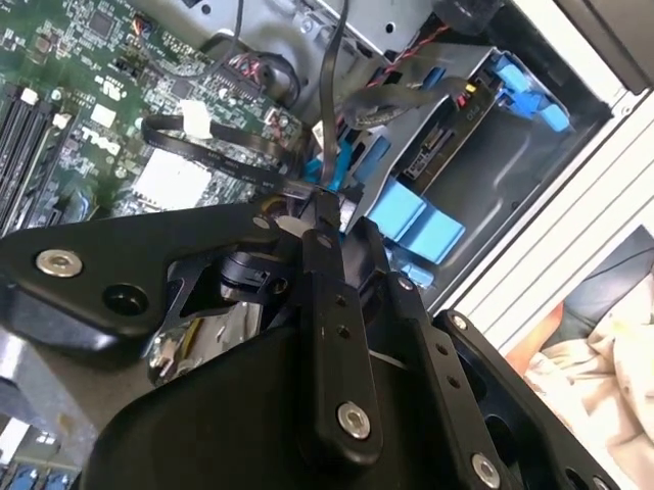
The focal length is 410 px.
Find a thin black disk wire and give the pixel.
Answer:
(329,91)

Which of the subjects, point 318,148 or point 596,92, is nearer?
point 596,92

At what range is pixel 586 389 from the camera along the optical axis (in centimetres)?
69.3

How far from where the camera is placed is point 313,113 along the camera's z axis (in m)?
0.318

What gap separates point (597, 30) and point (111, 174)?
1.000 ft

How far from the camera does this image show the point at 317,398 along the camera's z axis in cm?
6.5

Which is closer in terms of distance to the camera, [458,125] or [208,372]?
[208,372]

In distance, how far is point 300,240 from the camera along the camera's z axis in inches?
4.57

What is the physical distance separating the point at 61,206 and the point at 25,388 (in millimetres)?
283

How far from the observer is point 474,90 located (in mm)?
181

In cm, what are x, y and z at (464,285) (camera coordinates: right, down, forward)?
(7.6, 2.3, 22.2)

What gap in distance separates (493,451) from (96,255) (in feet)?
0.256

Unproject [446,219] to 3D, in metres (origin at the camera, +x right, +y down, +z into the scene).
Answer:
(0.063, -0.013, 0.213)

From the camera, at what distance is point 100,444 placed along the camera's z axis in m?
0.052

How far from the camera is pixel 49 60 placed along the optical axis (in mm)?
259

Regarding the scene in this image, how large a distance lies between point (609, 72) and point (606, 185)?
291 mm

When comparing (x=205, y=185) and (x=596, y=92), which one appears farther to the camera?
(x=205, y=185)

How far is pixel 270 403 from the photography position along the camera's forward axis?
6.8 cm
